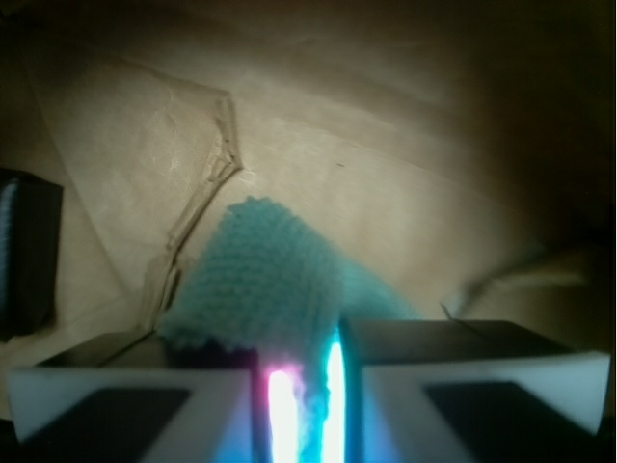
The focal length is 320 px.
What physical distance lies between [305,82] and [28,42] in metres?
0.10

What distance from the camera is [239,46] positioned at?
10.0cm

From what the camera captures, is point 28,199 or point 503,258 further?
point 503,258

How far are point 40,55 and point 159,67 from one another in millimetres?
42

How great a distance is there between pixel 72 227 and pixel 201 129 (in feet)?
0.18

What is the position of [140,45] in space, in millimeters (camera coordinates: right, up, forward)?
(-50, 62, 99)

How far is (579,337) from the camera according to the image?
0.372 ft

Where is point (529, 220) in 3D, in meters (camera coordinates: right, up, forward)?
(0.089, 0.006, 0.114)

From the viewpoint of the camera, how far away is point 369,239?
0.11 m

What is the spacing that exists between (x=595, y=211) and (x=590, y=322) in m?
0.04

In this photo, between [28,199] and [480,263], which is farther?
[480,263]

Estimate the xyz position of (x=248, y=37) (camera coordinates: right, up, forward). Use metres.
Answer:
(-0.014, 0.064, 0.099)

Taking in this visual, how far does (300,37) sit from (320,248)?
68 millimetres

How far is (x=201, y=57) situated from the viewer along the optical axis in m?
0.10

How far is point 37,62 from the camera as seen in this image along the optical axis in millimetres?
97

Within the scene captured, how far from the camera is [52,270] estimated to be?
9.8 centimetres

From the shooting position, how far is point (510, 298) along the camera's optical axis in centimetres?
11.6

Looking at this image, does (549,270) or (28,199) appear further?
(549,270)

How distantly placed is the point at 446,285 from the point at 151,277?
0.343ft

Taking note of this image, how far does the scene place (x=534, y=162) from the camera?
0.11 m

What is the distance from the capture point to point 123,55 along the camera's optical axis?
9.9 cm
